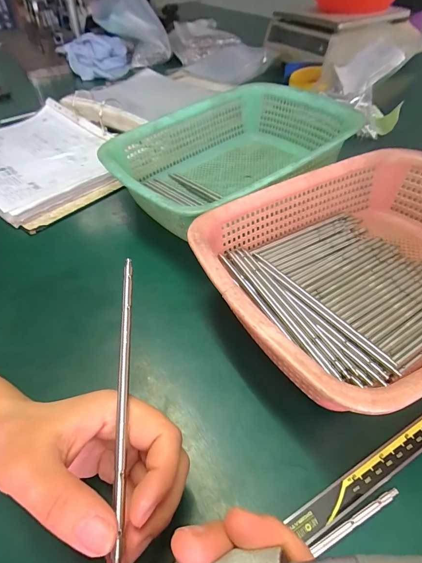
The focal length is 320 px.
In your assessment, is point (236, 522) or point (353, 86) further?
point (353, 86)

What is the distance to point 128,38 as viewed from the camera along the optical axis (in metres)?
0.875

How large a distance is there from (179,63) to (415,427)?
997 millimetres

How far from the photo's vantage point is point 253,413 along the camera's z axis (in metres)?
0.246

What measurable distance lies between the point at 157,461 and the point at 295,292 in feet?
0.635

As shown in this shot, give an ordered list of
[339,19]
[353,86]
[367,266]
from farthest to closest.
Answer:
1. [339,19]
2. [353,86]
3. [367,266]

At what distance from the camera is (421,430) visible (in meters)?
0.224

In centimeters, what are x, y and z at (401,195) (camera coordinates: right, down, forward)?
(22.1, -9.9, 38.1)

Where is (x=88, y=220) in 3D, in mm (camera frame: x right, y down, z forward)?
(-168, -82, 439)

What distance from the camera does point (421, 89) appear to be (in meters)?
0.849

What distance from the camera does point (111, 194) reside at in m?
0.472

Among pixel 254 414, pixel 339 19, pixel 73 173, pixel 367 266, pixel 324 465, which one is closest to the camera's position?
pixel 324 465

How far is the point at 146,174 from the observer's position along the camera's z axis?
48.2cm

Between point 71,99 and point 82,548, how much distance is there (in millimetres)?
708

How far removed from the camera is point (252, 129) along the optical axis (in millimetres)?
533

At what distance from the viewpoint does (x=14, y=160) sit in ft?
1.643

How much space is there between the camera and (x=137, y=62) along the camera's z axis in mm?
911

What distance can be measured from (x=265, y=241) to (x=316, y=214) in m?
0.071

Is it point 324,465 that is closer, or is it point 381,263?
point 324,465

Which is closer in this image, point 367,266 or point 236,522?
point 236,522

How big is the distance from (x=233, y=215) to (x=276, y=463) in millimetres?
215

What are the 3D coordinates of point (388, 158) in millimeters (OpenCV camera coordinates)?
(194, -134, 360)

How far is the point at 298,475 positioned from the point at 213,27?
1.128 m
